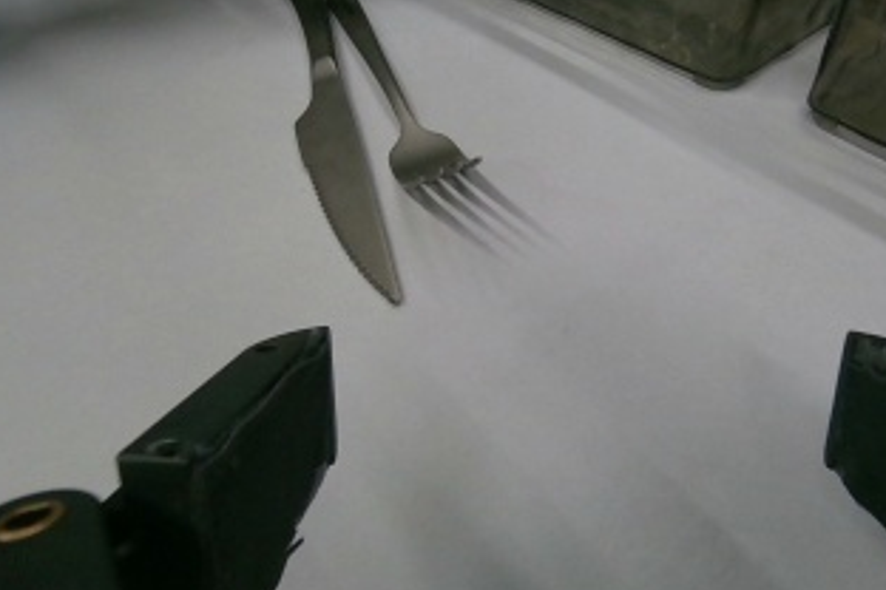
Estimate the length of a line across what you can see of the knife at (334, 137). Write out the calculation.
Actual size ≈ 2.0 cm
Edges: (302, 146), (357, 132)
Size in pixels = √((357 - 302)² + (146 - 132)²) = 57 px
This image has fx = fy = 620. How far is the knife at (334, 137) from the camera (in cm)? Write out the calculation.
Distance from the camera = focal length × actual size / size in pixels = 620 × 2.0 / 57 = 21.8 cm
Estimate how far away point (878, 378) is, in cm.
8.3
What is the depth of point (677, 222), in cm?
17.7
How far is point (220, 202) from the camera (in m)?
0.202
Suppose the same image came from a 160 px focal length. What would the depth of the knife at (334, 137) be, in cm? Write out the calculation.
Distance from the camera = focal length × actual size / size in pixels = 160 × 2.0 / 57 = 5.6 cm
